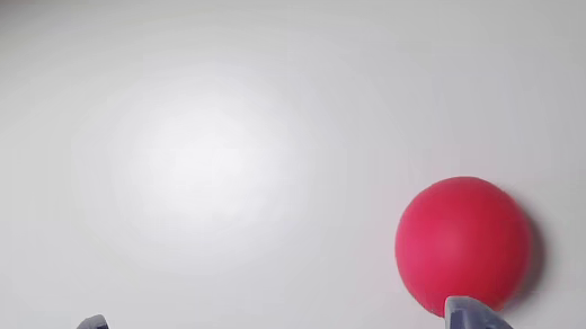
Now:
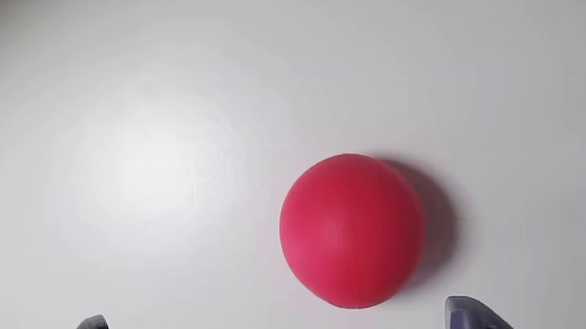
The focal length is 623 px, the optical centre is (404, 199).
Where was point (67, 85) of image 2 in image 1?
[204, 39]
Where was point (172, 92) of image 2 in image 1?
[317, 79]
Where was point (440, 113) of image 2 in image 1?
[560, 166]
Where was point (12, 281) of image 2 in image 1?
[88, 213]
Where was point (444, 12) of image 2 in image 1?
[581, 78]
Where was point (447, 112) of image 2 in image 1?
[567, 167]
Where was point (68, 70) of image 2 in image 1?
[209, 26]
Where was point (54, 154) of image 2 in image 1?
[174, 103]
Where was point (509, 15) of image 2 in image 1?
out of view
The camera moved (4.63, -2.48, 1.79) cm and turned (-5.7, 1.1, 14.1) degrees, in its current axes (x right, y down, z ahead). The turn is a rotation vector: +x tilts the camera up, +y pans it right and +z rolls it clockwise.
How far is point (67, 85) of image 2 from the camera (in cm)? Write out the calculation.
Same point in image 1: (204, 39)
Lens distortion: too large to triangulate
Depth by eye ≈ 28.0 cm
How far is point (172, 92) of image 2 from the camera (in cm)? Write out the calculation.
Same point in image 1: (317, 79)
Lens distortion: too large to triangulate
Depth by eye ≈ 28.1 cm
